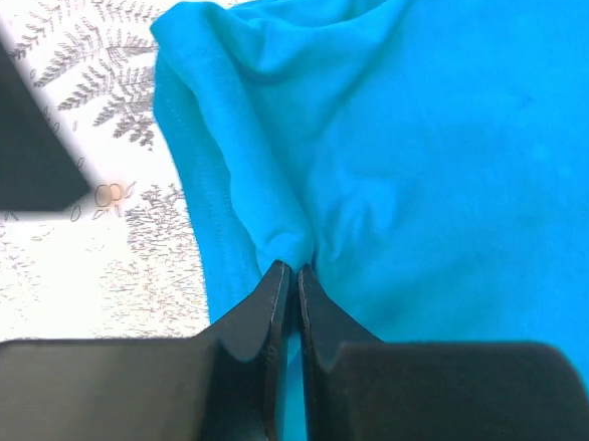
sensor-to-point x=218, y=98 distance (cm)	15.7
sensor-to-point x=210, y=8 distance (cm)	15.8
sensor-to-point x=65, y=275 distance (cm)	20.1
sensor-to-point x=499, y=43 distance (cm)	16.6
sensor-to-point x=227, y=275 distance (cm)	17.9
